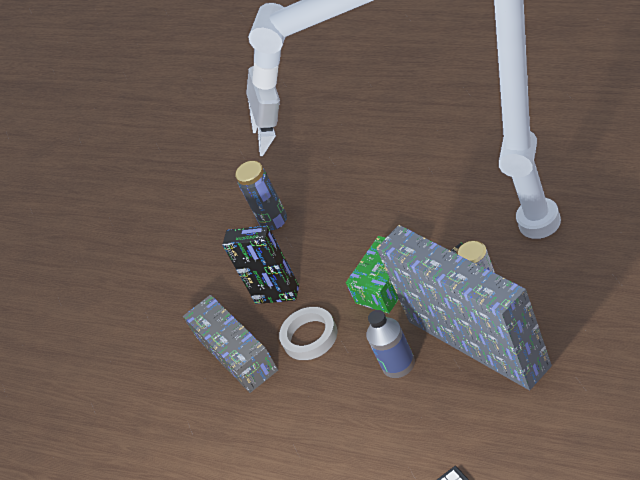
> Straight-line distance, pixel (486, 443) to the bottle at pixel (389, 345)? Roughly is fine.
24 cm
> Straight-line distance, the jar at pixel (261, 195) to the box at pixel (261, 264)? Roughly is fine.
20 cm
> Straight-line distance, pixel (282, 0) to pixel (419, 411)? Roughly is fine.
131 cm
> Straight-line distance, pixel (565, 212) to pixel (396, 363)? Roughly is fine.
45 cm
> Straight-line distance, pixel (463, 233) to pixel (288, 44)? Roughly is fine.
80 cm
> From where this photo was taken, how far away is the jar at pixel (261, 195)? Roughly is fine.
268 cm
